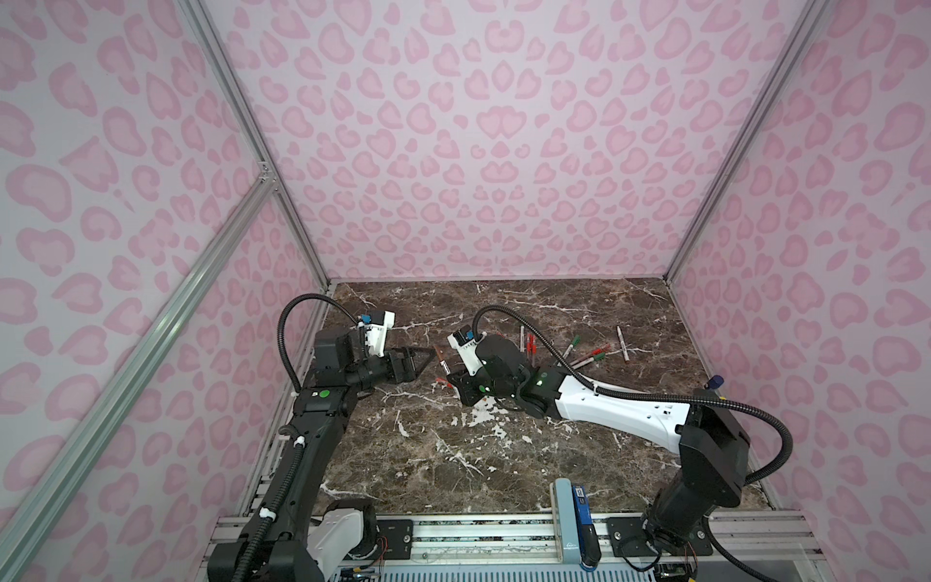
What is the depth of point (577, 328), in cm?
110.1
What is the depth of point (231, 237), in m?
0.775
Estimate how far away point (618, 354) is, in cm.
103.9
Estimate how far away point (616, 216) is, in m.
1.091
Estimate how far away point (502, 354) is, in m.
0.590
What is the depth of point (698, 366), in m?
1.014
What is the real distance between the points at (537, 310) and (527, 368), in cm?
53.8
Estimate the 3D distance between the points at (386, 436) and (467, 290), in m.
0.526
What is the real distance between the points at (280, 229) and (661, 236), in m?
1.144
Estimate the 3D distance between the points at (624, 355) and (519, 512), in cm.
51.1
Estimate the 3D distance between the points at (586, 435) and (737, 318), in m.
0.518
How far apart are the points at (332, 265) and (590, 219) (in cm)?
84.6
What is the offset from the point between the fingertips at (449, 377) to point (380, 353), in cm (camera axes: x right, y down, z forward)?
-12.3, -6.5, -10.9
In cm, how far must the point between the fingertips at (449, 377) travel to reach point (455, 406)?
18.0
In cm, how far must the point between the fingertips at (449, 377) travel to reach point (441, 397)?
18.5
